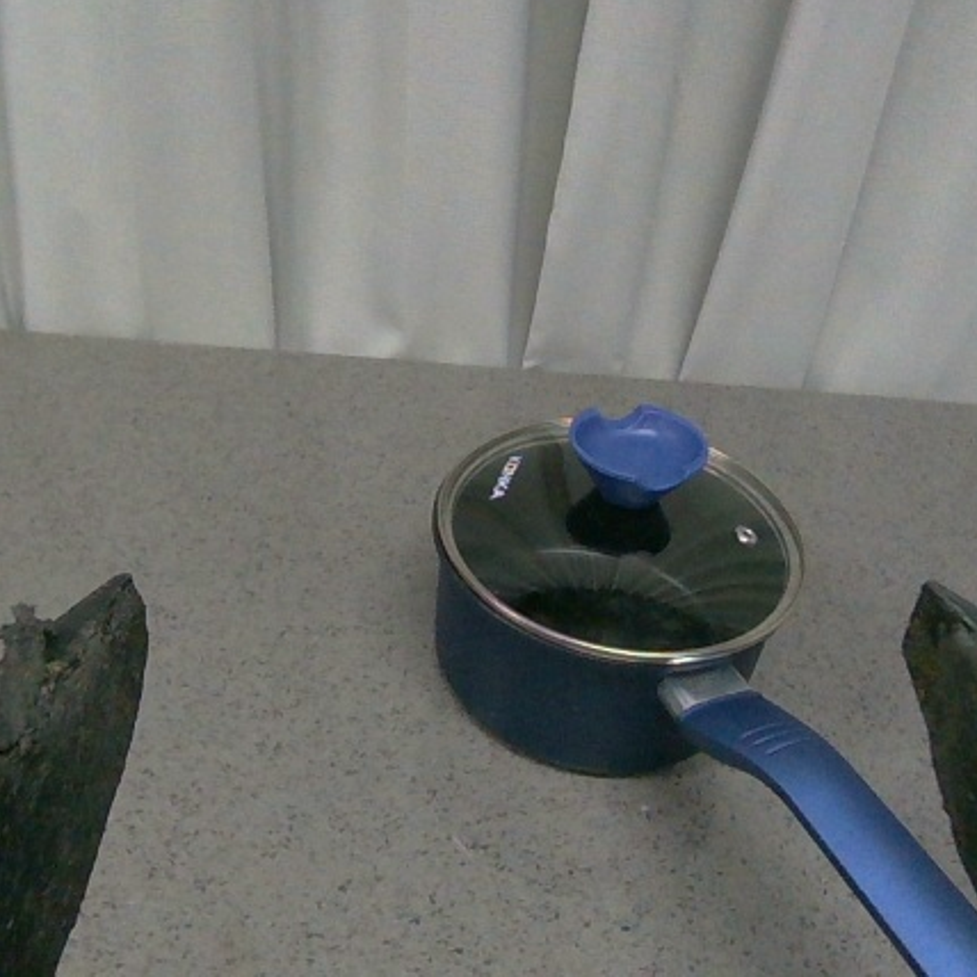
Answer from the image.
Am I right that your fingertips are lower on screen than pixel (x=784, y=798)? no
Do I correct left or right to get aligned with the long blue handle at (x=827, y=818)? right
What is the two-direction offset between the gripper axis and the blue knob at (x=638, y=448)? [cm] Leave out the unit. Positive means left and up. (-8.1, -14.0)
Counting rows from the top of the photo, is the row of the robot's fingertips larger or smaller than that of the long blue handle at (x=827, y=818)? smaller
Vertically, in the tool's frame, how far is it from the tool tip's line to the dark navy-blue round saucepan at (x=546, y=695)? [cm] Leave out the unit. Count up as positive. -21.9
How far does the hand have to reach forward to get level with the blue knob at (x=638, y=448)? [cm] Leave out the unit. 27.3
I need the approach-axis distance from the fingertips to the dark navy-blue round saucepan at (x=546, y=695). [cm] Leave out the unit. 20.2
